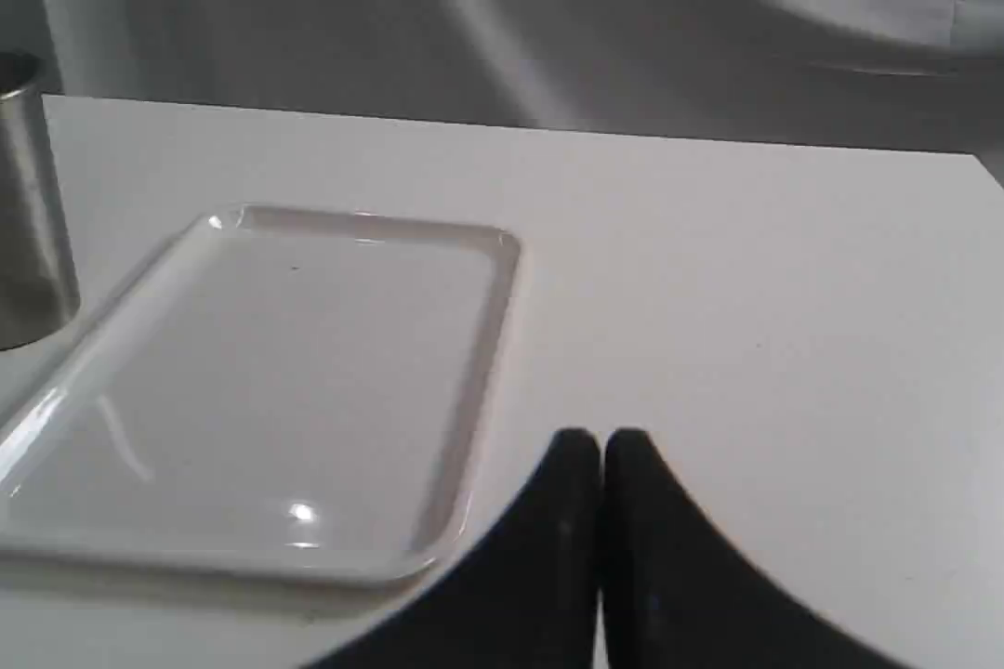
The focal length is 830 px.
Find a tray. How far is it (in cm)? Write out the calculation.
Location: (267, 389)
Endpoints: (47, 370), (481, 411)
Apparent size = √((481 - 47)² + (411 - 370)²) = 436 px
Physical size ≈ 19.7 cm
Depth = focal length × physical size / apparent size = 830 × 19.7 / 436 = 37.5 cm
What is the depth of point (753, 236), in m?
0.56
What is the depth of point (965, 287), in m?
0.53
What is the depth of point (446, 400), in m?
0.39
